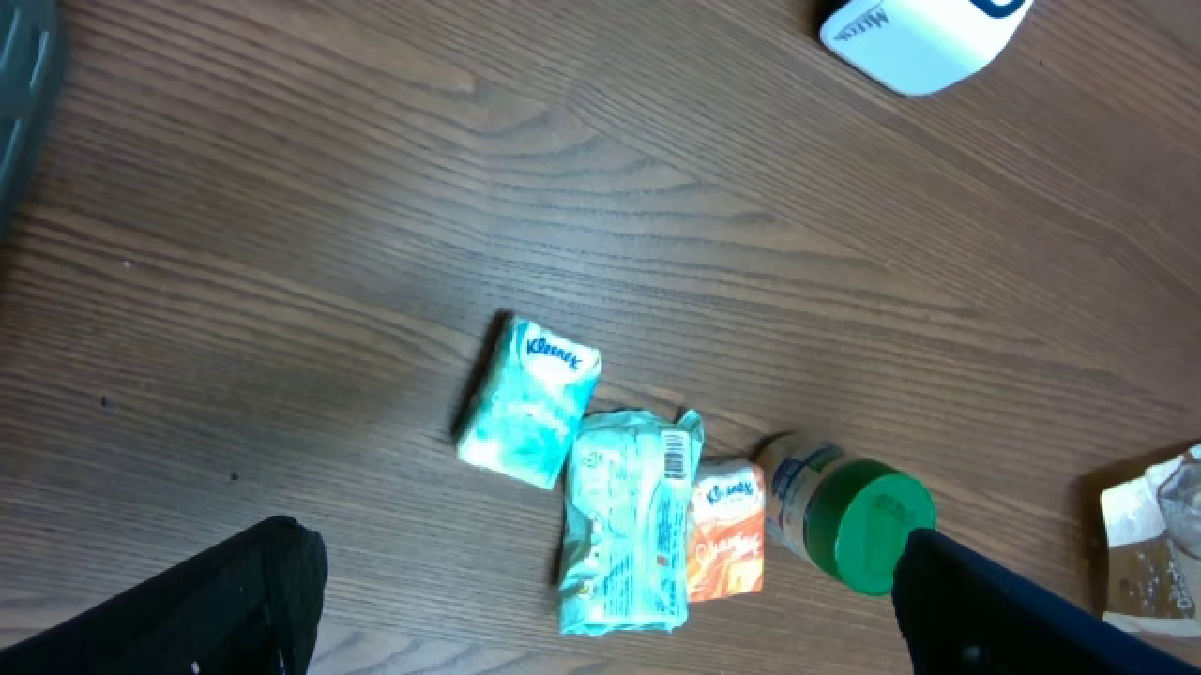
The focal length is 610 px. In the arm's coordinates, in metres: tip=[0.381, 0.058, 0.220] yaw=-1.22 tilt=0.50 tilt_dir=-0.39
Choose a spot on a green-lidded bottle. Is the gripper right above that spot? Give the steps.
Green-lidded bottle: at (849, 507)
Spot straight below the gripper: (446, 362)
Gap right in the image ≈ 0.183 m
Gap up in the image ≈ -0.069 m
Image right, in the arm's axes = (cos(yaw), sin(yaw)) = (cos(-1.22), sin(-1.22)) = (0.344, -0.939)
Image up, in the arm's axes = (-sin(yaw), cos(yaw)) = (0.939, 0.344)
Move = gap right × image right + gap up × image up = 0.183 × (0.344, -0.939) + (-0.069) × (0.939, 0.344) = (-0.002, -0.196) m
Goal = tip + move = (0.381, 0.058) + (-0.002, -0.196) = (0.379, -0.138) m
Length of the move = √((-0.002)² + (-0.196)²) = 0.196 m
Lined up (within 0.02 m)? 0.196 ≥ 0.02, so no
